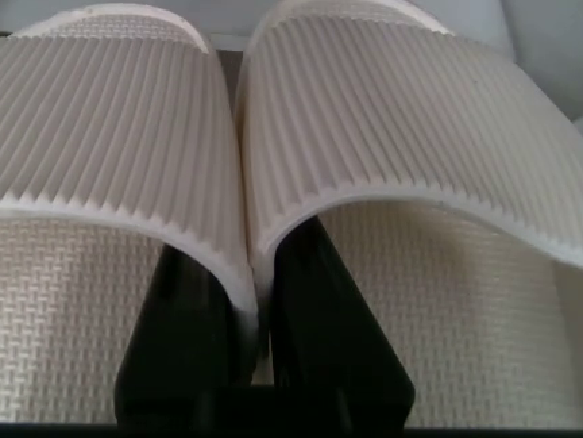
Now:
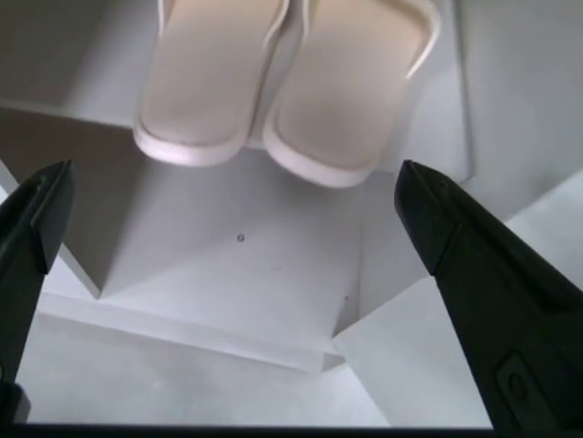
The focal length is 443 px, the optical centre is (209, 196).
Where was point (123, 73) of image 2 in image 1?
out of view
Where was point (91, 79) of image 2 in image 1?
out of view
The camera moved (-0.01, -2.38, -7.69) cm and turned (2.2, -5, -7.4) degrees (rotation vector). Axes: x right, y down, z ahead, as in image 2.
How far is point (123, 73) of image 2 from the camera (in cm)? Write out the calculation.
Match in image 1: out of view, so can't triangulate
Depth by eye ≈ 29.7 cm
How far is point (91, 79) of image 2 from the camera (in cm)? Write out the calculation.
Match in image 1: out of view, so can't triangulate
Depth by eye ≈ 29.7 cm
